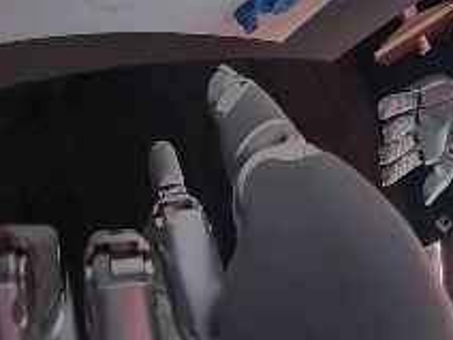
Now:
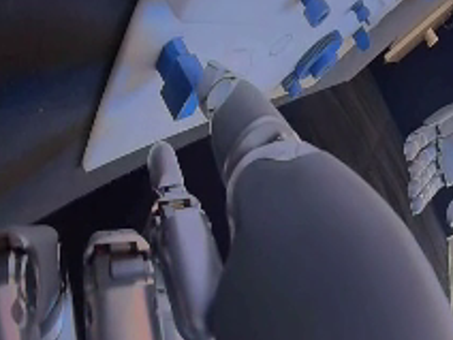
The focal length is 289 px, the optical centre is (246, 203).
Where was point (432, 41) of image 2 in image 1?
[425, 49]
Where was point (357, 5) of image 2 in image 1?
out of view
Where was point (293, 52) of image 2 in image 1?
out of view
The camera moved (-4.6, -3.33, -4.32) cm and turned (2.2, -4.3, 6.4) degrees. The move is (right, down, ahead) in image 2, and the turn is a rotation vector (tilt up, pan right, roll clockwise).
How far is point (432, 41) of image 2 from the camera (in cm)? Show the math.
In image 1: (425, 49)
Lens distortion: too large to triangulate
Depth by eye ≈ 178.2 cm
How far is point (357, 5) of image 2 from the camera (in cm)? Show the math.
In image 1: out of view, so can't triangulate
Depth by eye ≈ 23.6 cm
